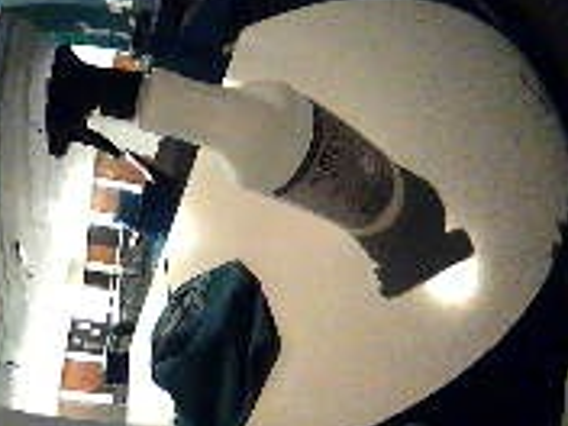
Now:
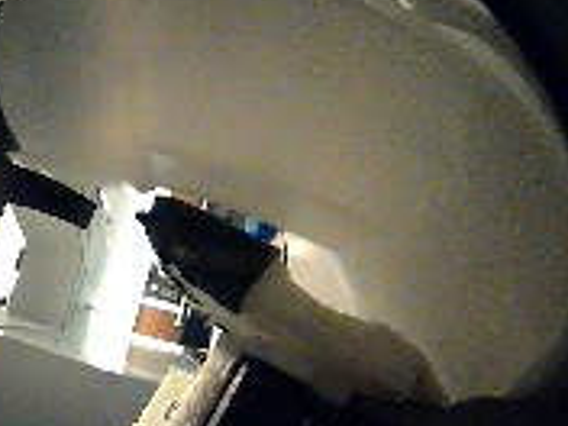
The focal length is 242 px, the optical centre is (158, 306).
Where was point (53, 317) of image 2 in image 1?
out of view
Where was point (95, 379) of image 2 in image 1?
[25, 424]
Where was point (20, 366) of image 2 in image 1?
out of view
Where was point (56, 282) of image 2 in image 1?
out of view
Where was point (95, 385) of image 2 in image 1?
out of view
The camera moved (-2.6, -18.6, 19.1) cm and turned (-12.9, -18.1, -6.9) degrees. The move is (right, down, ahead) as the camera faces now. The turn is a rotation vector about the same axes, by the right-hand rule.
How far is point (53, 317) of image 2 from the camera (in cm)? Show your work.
Same point in image 1: out of view, so can't triangulate
Estimated depth ~ 324.3 cm
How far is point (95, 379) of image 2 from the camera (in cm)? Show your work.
Same point in image 1: (25, 424)
Lens distortion: too large to triangulate
Estimated depth ~ 200.0 cm
